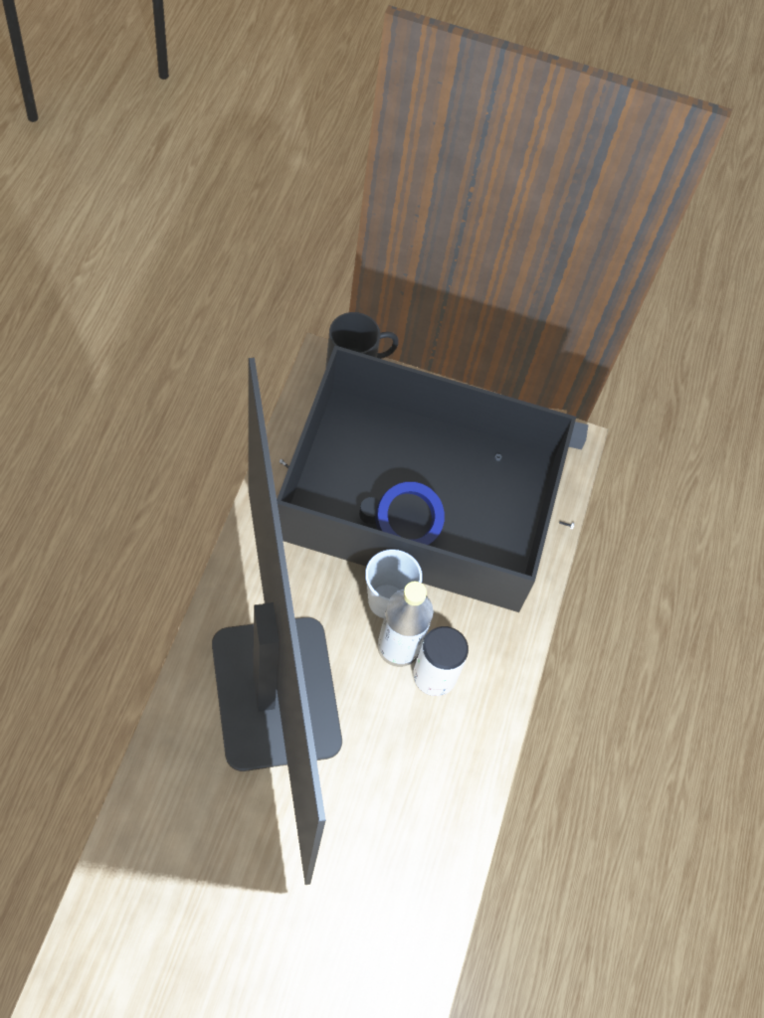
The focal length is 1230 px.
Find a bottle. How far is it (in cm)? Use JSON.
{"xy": [405, 625], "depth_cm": 171.2}
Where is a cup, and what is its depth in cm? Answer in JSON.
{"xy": [389, 578], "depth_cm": 188.5}
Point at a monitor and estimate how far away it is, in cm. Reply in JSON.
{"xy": [277, 666], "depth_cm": 162.7}
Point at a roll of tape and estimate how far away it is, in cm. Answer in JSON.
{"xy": [417, 491], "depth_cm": 191.9}
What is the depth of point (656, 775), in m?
2.603
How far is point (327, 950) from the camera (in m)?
1.651
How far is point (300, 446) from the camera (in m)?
1.866
